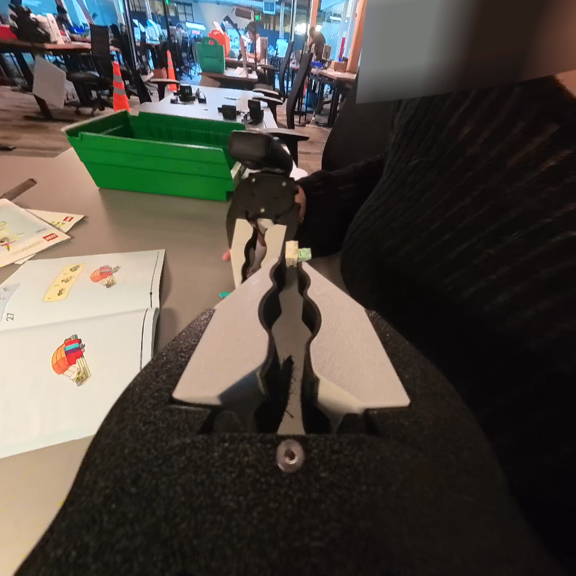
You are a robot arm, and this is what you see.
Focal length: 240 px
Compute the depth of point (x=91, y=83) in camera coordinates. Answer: 332.2 centimetres
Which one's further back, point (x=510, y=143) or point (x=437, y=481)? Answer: point (x=510, y=143)
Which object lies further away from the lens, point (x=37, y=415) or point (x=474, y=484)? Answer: point (x=37, y=415)
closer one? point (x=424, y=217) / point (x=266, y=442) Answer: point (x=266, y=442)
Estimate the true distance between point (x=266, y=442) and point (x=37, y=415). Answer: 25.8 centimetres
